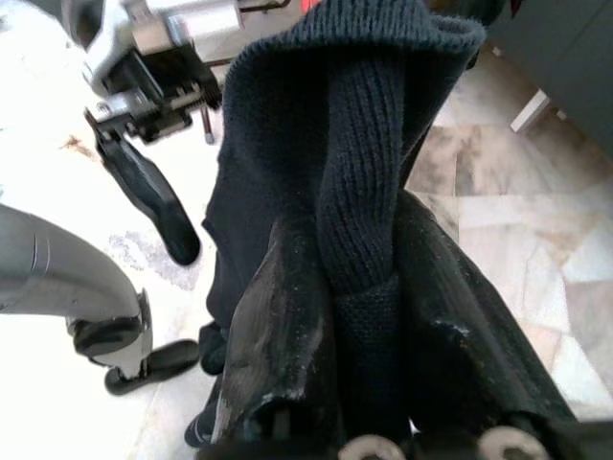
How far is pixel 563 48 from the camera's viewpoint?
0.970m

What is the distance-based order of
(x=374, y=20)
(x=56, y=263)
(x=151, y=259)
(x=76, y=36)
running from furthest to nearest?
1. (x=151, y=259)
2. (x=56, y=263)
3. (x=76, y=36)
4. (x=374, y=20)

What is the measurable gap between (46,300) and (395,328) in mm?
381

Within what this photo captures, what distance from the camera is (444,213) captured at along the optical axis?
102.0 centimetres

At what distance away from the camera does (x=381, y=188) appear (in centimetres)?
6.1

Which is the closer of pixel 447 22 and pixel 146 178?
pixel 447 22

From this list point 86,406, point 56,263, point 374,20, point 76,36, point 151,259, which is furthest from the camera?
point 151,259

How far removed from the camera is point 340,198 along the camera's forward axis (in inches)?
2.44

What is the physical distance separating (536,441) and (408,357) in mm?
23

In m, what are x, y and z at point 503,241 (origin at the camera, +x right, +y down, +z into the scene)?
(0.513, 0.040, 0.997)

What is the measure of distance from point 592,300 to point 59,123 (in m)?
1.456

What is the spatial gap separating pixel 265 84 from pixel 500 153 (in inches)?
49.21

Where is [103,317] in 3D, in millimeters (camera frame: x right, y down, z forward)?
(-227, 103, 427)

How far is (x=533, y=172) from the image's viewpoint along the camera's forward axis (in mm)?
1127

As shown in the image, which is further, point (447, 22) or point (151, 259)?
point (151, 259)

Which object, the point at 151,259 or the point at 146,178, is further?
the point at 151,259

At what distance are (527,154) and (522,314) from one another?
52.3cm

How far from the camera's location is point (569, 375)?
2.798 ft

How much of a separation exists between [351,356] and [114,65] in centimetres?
19.5

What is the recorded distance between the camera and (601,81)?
0.904m

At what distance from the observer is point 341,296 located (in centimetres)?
6.4

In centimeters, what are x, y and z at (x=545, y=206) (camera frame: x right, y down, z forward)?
(66.8, -5.4, 106.8)

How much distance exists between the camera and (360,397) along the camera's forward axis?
0.213ft
